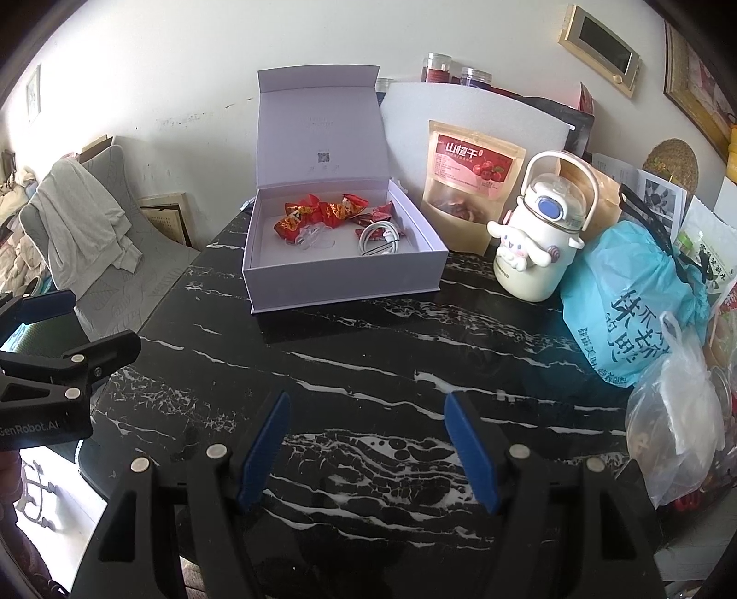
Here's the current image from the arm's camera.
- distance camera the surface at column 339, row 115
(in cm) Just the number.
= 41.2
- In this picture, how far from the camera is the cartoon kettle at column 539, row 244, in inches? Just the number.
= 10.6
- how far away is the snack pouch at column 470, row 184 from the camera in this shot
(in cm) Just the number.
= 33.4
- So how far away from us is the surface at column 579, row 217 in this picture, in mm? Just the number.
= 236
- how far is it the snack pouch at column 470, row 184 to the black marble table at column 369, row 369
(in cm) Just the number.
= 27.6
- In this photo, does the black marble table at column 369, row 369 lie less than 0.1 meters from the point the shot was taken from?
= Nope
